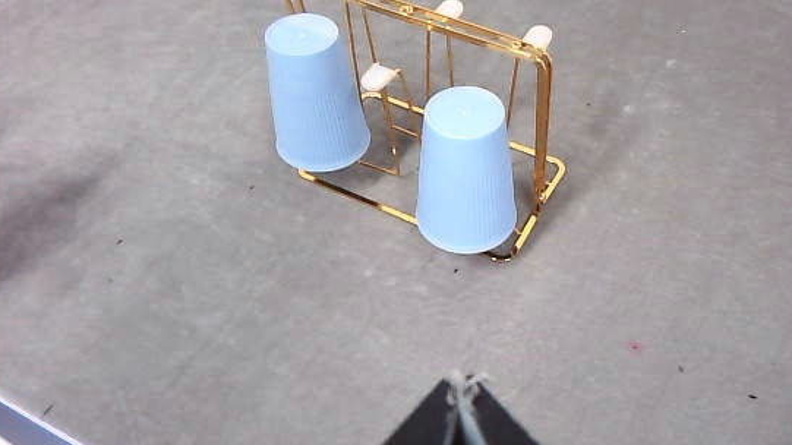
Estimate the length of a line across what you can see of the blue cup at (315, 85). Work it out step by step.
Actual size ≈ 12.0 cm
Edge pixels: (306, 14), (327, 171)
Apparent size = √((327 − 306)² + (171 − 14)²) = 158 px
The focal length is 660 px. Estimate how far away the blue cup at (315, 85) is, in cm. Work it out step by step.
Distance from the camera = focal length × actual size / apparent size = 660 × 12.0 / 158 = 50.1 cm
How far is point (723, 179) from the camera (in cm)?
60.0
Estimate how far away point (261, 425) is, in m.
0.484
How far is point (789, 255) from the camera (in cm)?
55.2
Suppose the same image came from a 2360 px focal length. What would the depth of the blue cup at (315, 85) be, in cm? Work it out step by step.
Distance from the camera = focal length × actual size / apparent size = 2360 × 12.0 / 158 = 179.2 cm
